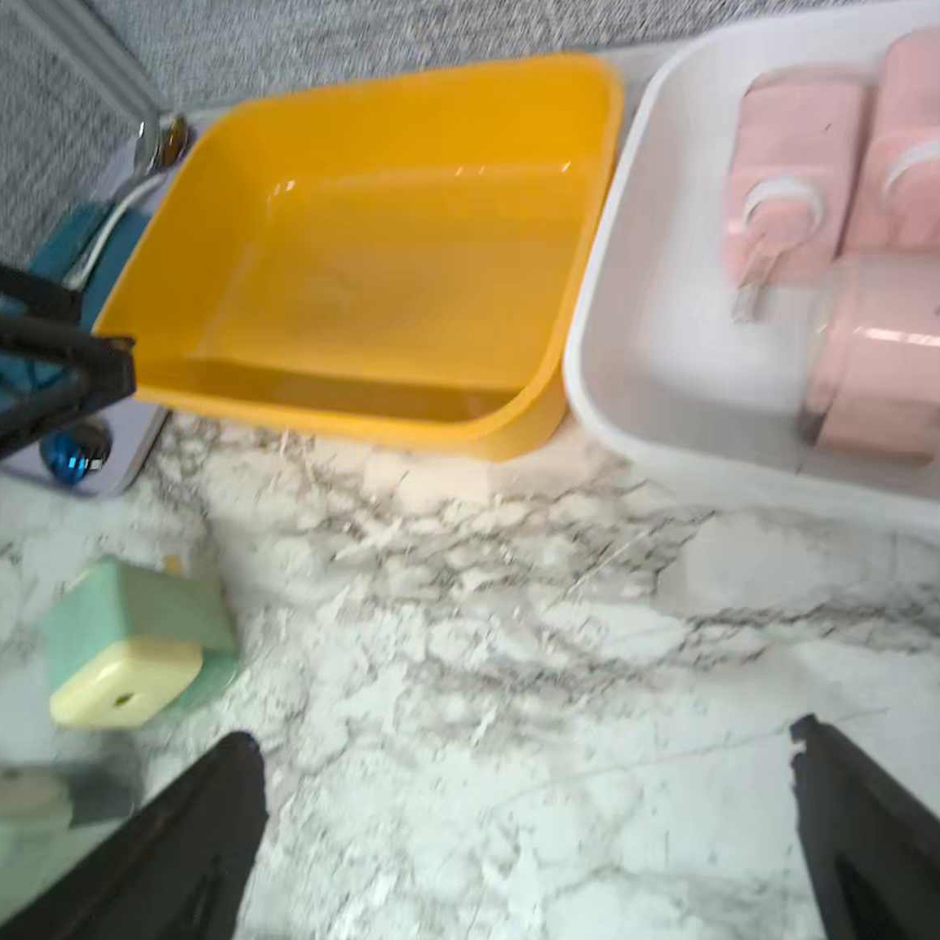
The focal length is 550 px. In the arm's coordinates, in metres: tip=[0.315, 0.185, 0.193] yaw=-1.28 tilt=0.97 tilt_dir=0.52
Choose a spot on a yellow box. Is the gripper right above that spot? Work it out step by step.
Yellow box: at (347, 291)
Going straight down, the gripper lands at: (650, 759)
Offset right in the image ≈ -0.209 m
Offset up in the image ≈ 0.308 m
Image right, in the arm's axes = (cos(yaw), sin(yaw)) = (cos(-1.28), sin(-1.28)) = (0.287, -0.958)
Image up, in the arm's axes = (-sin(yaw), cos(yaw)) = (0.958, 0.287)
Move = offset right × image right + offset up × image up = -0.209 × (0.287, -0.958) + 0.308 × (0.958, 0.287) = (0.235, 0.289) m
New position = tip + move = (0.315, 0.185) + (0.235, 0.289) = (0.550, 0.474) m
Length of the move = √(0.235² + 0.289²) = 0.372 m
Lined up (within 0.02 m)? 0.372 ≥ 0.02, so no
